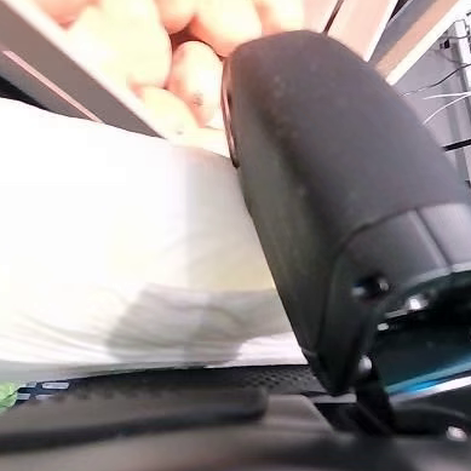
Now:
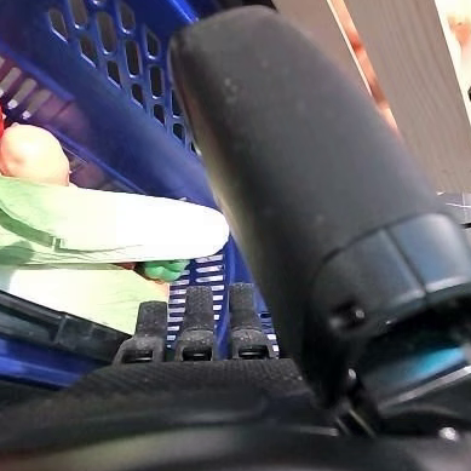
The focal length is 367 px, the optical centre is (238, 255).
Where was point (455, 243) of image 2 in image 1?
on the gripper
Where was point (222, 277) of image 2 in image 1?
hidden
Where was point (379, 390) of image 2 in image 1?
on the gripper
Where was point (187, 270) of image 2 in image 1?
hidden
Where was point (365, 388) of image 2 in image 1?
on the gripper
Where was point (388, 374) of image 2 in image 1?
on the gripper
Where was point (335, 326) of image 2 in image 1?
on the gripper
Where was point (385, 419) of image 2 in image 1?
on the gripper
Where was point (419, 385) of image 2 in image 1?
on the gripper
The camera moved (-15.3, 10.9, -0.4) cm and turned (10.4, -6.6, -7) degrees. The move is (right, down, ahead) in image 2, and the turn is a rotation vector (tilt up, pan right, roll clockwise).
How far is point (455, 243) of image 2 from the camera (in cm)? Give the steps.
In image 1: it moves with the camera, so can't triangulate
Depth ≈ 5.7 cm
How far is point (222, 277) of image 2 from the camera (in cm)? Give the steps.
In image 1: hidden, so can't triangulate
Depth ≈ 48.9 cm
